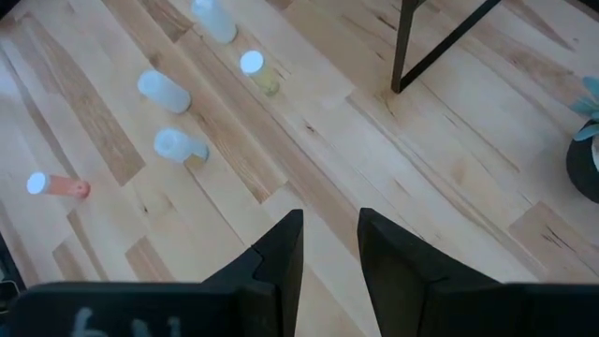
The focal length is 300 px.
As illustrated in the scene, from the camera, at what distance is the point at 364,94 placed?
35.3 centimetres

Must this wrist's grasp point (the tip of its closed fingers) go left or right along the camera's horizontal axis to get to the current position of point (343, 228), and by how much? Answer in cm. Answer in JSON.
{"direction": "right", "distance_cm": 3.2}

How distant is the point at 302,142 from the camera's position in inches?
14.09

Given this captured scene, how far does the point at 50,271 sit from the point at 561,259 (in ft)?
1.95

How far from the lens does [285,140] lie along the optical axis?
363 mm

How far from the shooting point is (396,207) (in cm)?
32.2

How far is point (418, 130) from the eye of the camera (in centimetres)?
33.2

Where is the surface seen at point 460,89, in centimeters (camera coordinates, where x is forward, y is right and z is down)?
(33.0, 17.2, -9.0)

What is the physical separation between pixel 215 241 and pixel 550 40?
1.414 feet

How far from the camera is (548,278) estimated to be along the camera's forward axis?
0.921ft

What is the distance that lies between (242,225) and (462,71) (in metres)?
0.30

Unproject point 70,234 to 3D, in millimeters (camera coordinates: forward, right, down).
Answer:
(404, -314, 85)

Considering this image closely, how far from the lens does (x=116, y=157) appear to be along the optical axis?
1.348 feet

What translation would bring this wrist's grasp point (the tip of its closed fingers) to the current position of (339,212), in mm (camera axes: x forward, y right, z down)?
(225, 29, 28)

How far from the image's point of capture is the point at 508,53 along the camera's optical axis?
1.070 feet

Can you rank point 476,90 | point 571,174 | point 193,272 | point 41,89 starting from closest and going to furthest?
1. point 571,174
2. point 476,90
3. point 193,272
4. point 41,89

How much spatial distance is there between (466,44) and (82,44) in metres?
0.54

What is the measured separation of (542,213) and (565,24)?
20.5 centimetres

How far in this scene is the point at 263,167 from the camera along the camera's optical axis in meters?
0.36

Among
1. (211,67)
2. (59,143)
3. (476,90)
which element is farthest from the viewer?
(59,143)

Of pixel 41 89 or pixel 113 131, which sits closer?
pixel 113 131

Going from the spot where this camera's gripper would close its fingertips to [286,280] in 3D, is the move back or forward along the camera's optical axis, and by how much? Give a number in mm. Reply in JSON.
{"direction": "back", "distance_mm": 41}

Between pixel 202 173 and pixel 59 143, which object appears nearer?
pixel 202 173

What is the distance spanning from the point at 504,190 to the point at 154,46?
479 millimetres

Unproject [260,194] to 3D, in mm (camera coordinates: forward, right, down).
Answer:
(357, -50, 27)

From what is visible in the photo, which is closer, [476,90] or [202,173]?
[476,90]

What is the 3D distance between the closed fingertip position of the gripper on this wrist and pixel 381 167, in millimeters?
237
